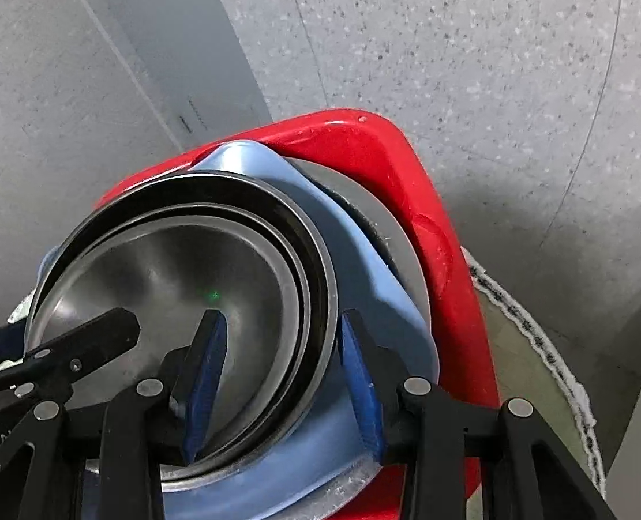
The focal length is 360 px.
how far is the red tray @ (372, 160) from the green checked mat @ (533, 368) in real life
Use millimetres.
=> 155 millimetres.
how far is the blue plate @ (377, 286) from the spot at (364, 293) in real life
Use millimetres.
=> 6 millimetres.
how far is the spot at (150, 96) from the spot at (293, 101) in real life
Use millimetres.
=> 1000 millimetres.
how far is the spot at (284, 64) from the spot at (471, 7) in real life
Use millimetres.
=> 497 millimetres.
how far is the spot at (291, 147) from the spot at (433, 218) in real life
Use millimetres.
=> 103 millimetres.
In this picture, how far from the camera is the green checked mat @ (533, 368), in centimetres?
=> 17 centimetres.
